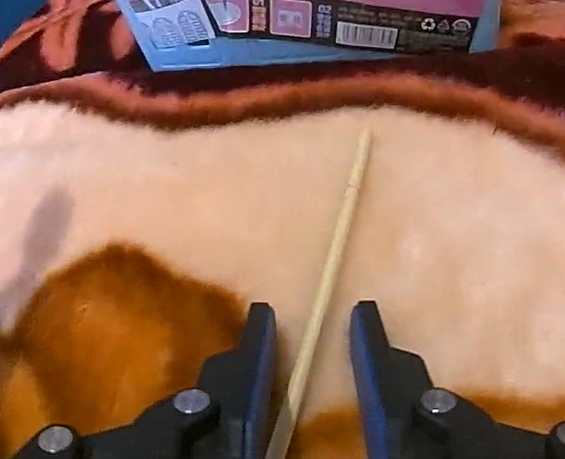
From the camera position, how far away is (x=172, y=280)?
0.15 metres

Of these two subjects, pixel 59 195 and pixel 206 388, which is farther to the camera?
pixel 59 195

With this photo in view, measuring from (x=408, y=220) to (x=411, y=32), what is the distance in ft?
0.30

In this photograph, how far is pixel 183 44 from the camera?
0.701ft

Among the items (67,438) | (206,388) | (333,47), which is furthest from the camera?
(333,47)

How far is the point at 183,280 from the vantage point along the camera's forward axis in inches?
5.85

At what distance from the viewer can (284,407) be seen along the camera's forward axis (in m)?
0.12

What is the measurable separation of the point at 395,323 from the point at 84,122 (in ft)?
0.61

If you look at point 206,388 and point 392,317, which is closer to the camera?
point 206,388

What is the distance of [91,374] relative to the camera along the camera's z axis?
0.450 feet

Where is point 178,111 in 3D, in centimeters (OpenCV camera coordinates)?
(-4.8, -5.4, 20.0)

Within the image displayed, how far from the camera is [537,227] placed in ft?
0.41

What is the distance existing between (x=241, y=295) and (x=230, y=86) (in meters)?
0.11

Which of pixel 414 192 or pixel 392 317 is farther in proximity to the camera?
pixel 414 192

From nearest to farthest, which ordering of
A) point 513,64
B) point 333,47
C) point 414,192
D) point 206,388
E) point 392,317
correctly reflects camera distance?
point 206,388 → point 392,317 → point 414,192 → point 513,64 → point 333,47

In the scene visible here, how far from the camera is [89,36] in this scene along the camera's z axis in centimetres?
29.0

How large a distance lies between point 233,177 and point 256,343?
0.258 feet

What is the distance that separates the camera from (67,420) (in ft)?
0.42

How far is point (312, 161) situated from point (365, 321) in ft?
0.23

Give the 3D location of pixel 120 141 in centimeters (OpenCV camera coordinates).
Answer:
(-7.6, -4.0, 19.9)

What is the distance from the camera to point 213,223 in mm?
158

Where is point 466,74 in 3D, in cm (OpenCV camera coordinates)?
(7.6, -6.3, 16.8)

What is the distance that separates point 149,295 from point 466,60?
0.516ft
